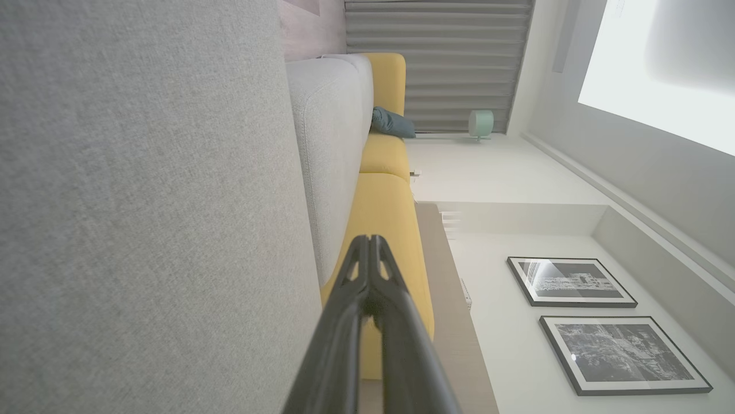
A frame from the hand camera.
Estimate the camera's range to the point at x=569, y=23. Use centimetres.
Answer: 285.8
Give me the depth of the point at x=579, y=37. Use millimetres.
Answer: 2718
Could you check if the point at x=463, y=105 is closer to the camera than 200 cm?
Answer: no
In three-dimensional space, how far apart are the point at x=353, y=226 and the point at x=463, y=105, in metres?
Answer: 3.143
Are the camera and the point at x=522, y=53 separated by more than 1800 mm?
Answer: yes
